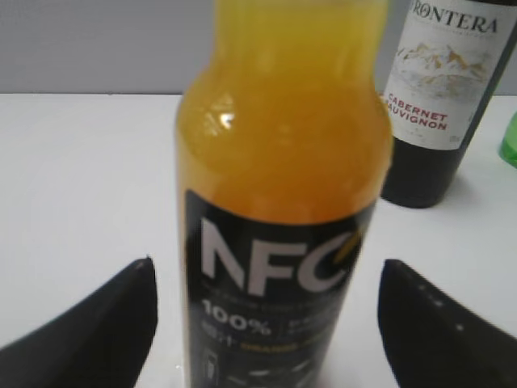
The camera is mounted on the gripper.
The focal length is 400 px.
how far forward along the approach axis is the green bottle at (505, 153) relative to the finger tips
218 mm
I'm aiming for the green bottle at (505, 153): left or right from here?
Right
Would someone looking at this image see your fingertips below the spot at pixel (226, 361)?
No
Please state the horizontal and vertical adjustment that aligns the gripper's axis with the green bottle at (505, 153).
Right 198 mm / down 21 mm
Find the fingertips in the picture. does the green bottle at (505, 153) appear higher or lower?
Higher
